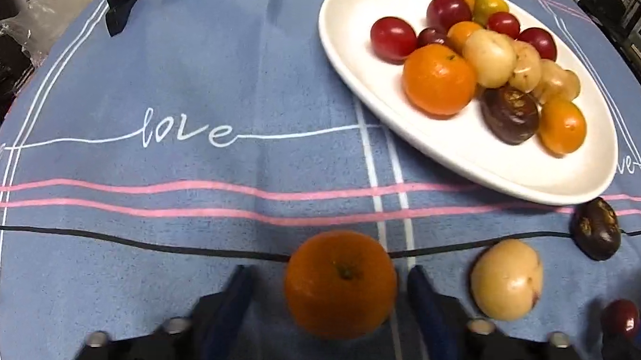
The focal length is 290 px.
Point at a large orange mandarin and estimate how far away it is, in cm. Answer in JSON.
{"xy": [340, 283], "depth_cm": 9.8}
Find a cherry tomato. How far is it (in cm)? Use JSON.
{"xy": [392, 36], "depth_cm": 16.5}
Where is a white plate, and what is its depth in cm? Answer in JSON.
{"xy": [460, 142], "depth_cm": 15.7}
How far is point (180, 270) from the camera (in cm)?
12.5
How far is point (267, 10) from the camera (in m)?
0.203
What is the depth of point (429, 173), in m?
0.150
